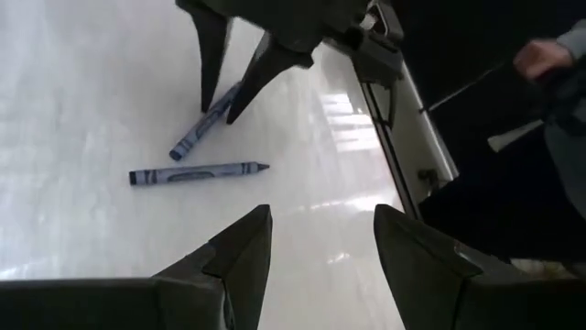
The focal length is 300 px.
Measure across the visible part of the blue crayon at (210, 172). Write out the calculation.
Real span ~ 10.1 cm
Edges: (129, 178), (268, 168)
Span in pixels = sqrt((268 - 129)**2 + (178 - 168)**2) = 139 px
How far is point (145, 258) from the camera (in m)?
0.171
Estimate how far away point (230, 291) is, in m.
0.062
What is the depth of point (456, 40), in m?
1.654
